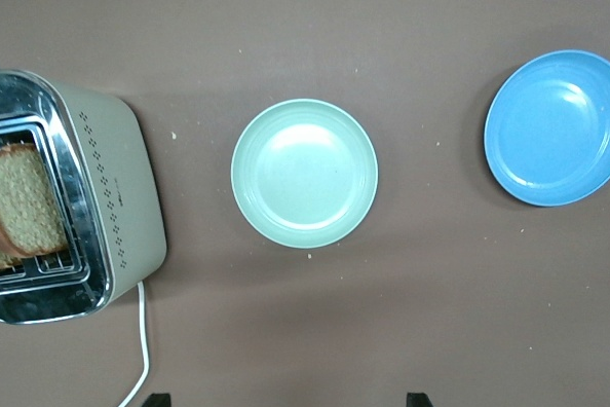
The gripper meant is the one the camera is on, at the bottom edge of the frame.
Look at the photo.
What translation, sideways and vertical only, points the jaws at the toaster at (84, 133)?
(1) left 8.8 inches and up 6.3 inches
(2) right 8.8 inches and down 6.3 inches
(3) left 8.8 inches and down 6.3 inches
(4) right 8.8 inches and up 6.3 inches
(1) left 8.8 inches and up 6.3 inches
How far in front of the end effector tip, along its axis, is the toaster at (84, 133)?
(1) 5.3 inches
(2) 17.9 inches
(3) 9.8 inches
(3) 9.8 inches
